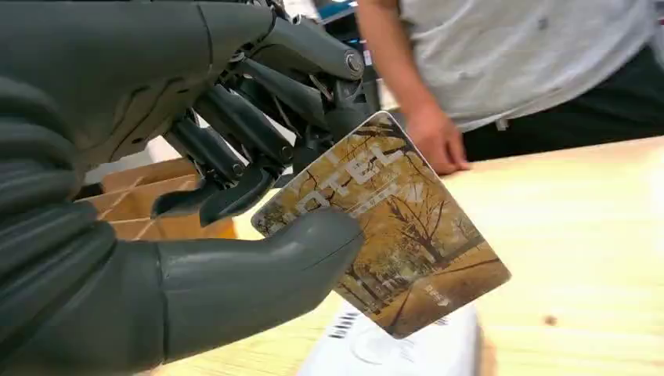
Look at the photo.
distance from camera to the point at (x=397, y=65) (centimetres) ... 52
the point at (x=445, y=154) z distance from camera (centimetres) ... 50
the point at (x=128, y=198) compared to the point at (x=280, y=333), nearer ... point at (x=280, y=333)
